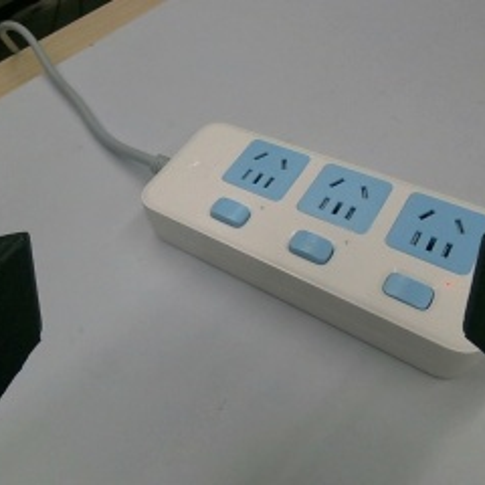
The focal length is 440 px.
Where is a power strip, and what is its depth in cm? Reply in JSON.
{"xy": [354, 243], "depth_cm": 18.8}
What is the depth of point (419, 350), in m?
0.170
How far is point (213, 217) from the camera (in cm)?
20.9
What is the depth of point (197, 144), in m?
0.241
